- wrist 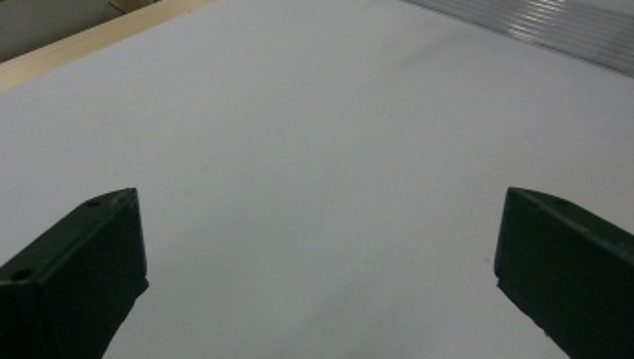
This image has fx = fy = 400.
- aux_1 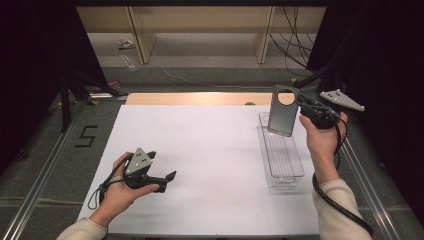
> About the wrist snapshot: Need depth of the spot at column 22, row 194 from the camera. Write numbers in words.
Two hundred thirty-four millimetres
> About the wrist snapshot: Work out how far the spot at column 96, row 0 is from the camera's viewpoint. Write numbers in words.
One thousand nine hundred five millimetres
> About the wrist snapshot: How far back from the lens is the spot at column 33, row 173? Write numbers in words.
Two hundred forty-six millimetres
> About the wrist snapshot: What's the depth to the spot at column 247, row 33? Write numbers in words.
Three hundred seventy-three millimetres
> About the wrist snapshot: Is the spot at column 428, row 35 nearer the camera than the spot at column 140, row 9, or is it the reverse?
The spot at column 428, row 35
